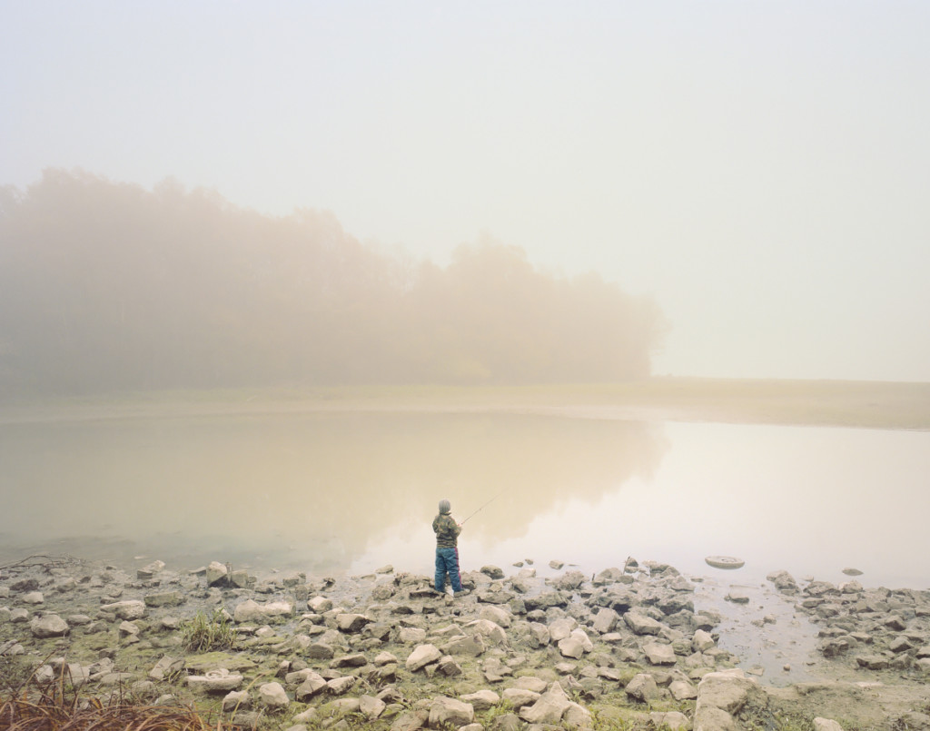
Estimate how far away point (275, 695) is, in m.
4.328
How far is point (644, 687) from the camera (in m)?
4.617
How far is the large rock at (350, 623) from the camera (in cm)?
591.4
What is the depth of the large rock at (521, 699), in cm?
437.9
